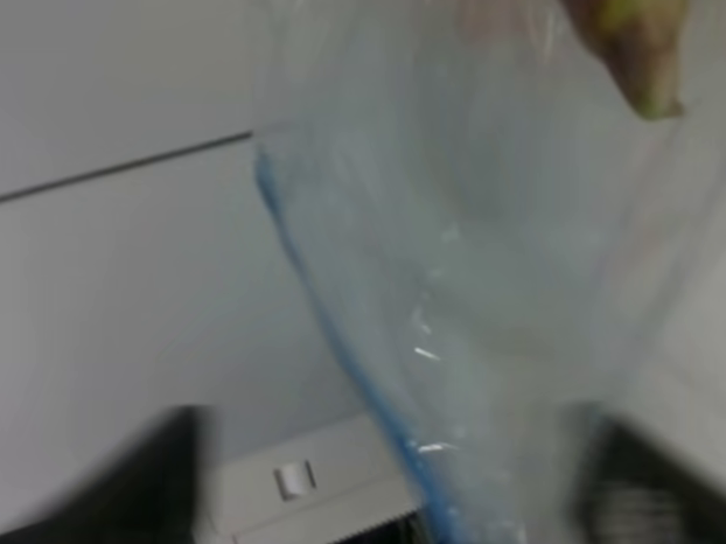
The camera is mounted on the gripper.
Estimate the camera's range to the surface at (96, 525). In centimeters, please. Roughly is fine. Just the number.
8
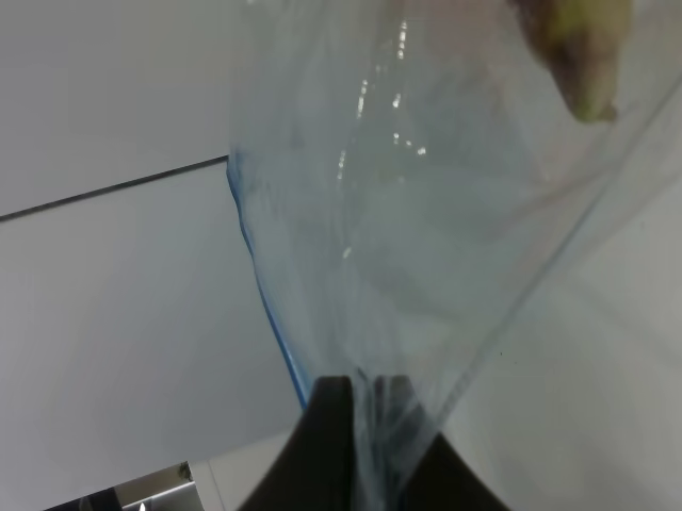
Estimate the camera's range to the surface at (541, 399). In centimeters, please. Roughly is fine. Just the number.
35
